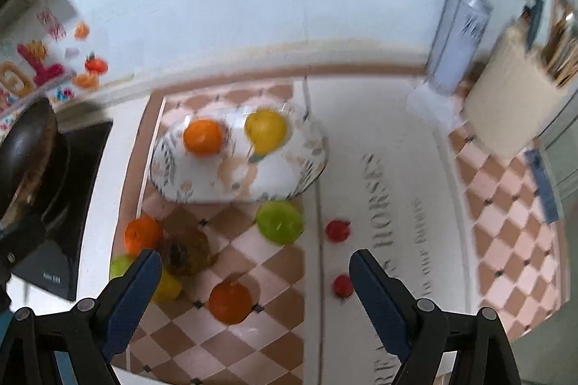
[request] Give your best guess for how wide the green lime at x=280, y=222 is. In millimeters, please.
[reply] 59 mm
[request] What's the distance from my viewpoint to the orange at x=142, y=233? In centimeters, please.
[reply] 33.0 cm
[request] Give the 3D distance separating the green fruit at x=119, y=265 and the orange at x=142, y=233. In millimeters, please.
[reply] 61 mm
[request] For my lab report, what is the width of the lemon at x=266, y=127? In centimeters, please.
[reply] 5.9 cm
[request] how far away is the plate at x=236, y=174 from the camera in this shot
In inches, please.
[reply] 15.1 in
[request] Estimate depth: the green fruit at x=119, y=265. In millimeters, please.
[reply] 314 mm
